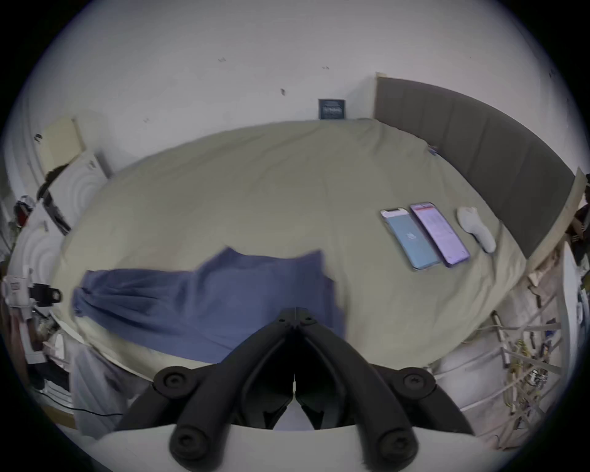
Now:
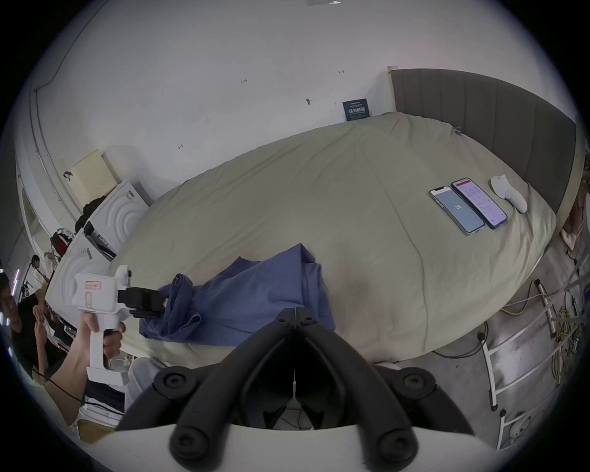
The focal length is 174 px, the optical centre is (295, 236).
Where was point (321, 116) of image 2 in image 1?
[294, 110]
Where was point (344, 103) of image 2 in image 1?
[320, 100]
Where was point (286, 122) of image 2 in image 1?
[256, 110]
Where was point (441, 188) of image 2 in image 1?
[395, 209]
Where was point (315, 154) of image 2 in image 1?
[270, 149]
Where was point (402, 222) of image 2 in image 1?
[337, 243]
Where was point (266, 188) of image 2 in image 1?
[208, 180]
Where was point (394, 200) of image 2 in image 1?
[336, 216]
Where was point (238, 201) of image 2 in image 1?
[178, 191]
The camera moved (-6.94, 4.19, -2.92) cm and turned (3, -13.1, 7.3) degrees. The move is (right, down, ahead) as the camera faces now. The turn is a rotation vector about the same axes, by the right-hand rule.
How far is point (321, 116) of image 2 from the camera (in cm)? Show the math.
In image 1: (294, 110)
Lens distortion: too large to triangulate
Depth ≈ 98.9 cm
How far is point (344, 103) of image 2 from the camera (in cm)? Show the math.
In image 1: (320, 100)
Lens distortion: too large to triangulate
Depth ≈ 91.7 cm
